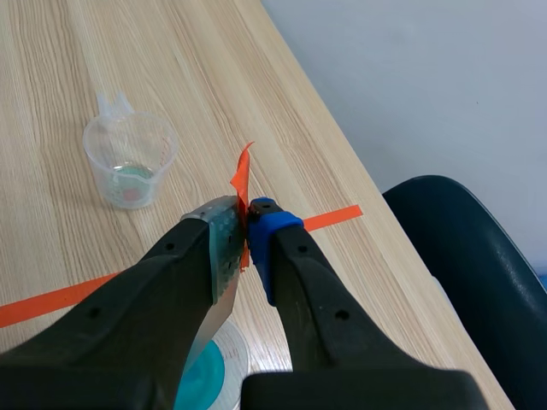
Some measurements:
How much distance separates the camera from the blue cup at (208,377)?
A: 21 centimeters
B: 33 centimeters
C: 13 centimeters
B

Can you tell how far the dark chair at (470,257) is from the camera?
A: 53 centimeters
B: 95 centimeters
A

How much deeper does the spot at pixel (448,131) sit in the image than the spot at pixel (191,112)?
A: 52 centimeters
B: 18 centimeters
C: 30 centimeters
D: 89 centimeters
A

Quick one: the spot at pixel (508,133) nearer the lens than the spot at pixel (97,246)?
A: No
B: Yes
A

